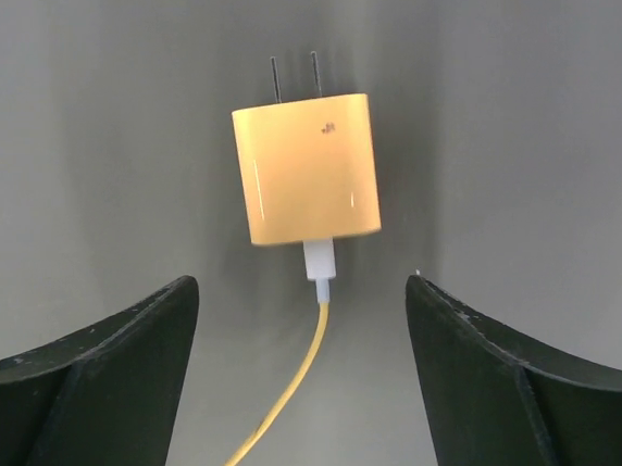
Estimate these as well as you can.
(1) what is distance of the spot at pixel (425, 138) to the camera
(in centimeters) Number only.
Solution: 15.1
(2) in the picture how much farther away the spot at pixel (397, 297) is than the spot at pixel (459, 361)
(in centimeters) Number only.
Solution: 6.6
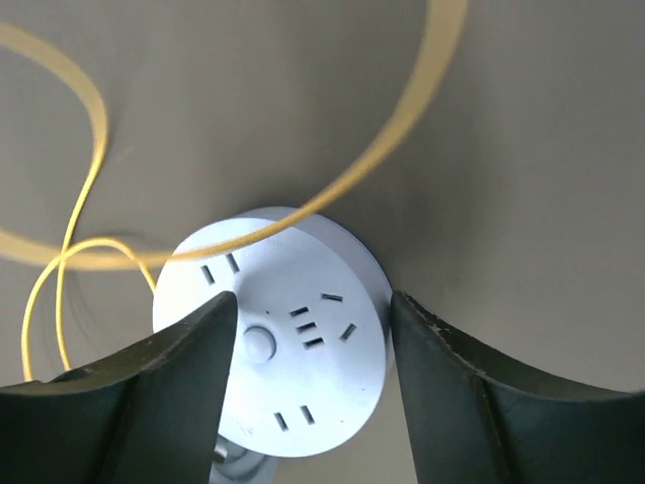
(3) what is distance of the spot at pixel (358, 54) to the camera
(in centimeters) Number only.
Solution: 14.5
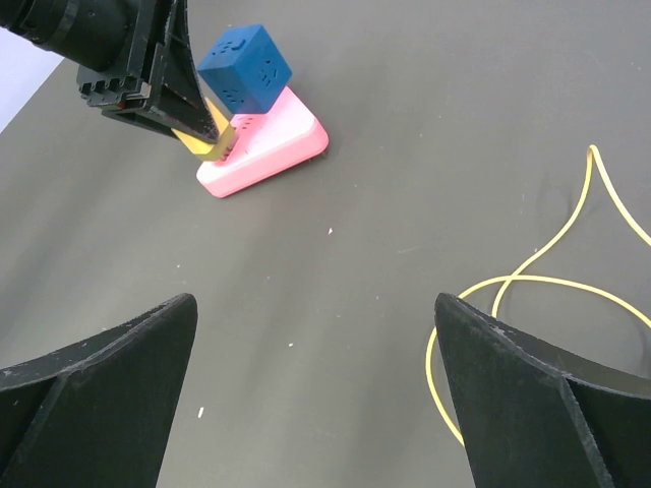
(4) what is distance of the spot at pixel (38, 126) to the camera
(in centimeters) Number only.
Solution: 59.1
